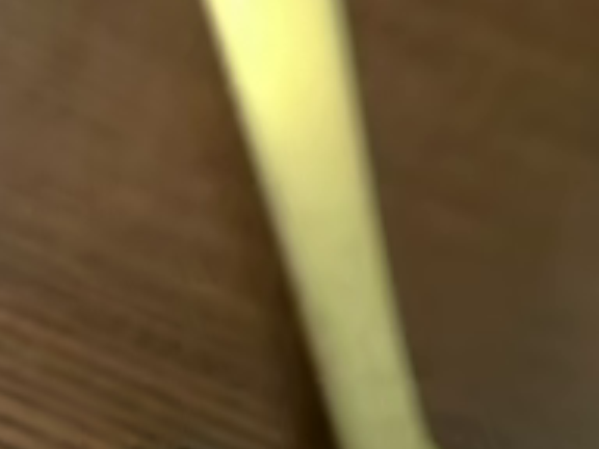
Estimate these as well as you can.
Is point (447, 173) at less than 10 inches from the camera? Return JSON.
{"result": true}
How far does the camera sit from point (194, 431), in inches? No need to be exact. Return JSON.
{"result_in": 5}
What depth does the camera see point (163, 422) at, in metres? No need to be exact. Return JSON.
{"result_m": 0.13}
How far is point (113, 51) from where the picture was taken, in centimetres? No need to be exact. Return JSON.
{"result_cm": 13}
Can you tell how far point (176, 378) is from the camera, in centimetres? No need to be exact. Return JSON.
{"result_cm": 13}
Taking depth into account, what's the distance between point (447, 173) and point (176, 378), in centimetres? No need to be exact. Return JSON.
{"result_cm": 5}
